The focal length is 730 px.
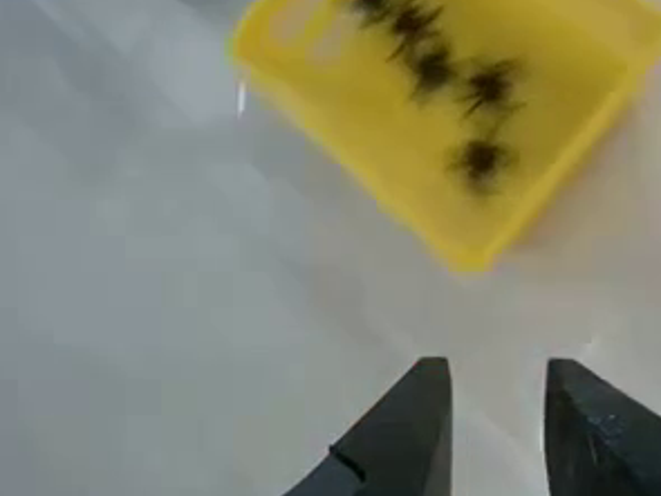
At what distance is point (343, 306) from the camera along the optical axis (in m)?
0.346

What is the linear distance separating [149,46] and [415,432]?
0.387 m

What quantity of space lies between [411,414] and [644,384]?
8.76 inches

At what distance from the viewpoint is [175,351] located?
15.57 inches

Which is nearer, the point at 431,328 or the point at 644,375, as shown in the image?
the point at 644,375

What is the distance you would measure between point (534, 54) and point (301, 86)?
102 millimetres

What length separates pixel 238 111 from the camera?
39.0 cm

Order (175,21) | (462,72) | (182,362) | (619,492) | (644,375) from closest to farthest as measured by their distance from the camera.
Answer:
1. (619,492)
2. (644,375)
3. (462,72)
4. (182,362)
5. (175,21)

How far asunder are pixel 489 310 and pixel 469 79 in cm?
10.2

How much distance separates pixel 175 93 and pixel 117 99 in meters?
0.042

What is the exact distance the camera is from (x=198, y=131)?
0.402m

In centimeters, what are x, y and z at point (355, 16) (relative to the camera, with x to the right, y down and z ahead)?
(1.3, -10.5, 33.9)

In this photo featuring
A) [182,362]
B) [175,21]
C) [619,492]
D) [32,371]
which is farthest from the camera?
[32,371]

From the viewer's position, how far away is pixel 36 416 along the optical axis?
44.4cm

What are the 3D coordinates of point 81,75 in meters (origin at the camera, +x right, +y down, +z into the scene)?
(-0.141, -0.099, 0.452)

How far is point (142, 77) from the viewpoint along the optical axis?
0.427 meters

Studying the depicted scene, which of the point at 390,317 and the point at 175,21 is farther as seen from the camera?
the point at 175,21

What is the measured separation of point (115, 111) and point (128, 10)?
0.058 metres

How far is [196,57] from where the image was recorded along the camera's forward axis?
0.408 m

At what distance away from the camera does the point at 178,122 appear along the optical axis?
1.345 feet

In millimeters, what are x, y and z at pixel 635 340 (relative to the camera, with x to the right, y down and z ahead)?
(122, 36, 275)

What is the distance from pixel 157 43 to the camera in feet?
1.389

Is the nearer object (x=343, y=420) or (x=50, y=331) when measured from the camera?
(x=343, y=420)
